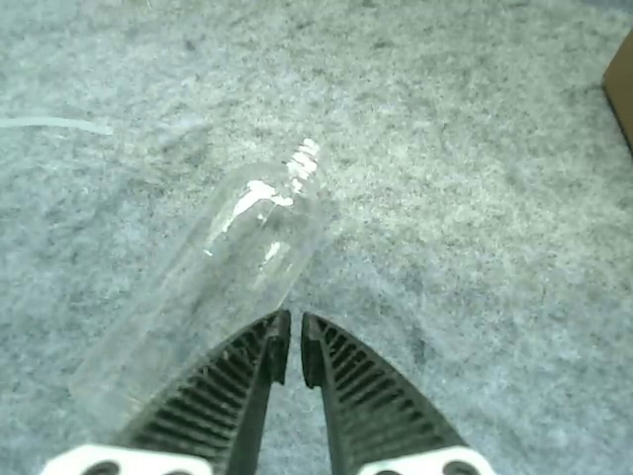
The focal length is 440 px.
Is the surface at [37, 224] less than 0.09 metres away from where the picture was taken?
no
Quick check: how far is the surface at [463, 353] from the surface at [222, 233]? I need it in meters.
0.105 metres
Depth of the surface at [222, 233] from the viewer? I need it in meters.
0.184 metres
